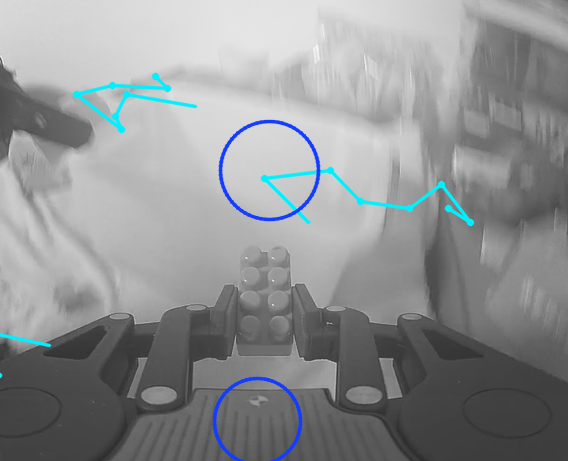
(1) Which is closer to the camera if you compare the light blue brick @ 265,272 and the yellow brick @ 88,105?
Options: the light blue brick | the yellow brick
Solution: the light blue brick
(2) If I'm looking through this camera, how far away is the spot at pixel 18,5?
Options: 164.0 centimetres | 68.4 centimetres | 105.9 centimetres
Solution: 68.4 centimetres
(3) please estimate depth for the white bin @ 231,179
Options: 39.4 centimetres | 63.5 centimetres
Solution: 39.4 centimetres
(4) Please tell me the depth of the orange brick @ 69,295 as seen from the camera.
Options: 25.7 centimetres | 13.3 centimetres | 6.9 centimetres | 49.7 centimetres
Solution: 25.7 centimetres
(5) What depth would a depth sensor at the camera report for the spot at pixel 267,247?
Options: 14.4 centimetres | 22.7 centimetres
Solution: 22.7 centimetres
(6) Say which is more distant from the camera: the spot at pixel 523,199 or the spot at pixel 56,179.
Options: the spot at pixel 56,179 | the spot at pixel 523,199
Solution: the spot at pixel 56,179
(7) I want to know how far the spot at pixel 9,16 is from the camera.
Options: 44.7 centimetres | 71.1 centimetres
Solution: 71.1 centimetres
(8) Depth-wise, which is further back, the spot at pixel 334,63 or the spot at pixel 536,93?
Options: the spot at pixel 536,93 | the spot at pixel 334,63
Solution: the spot at pixel 334,63
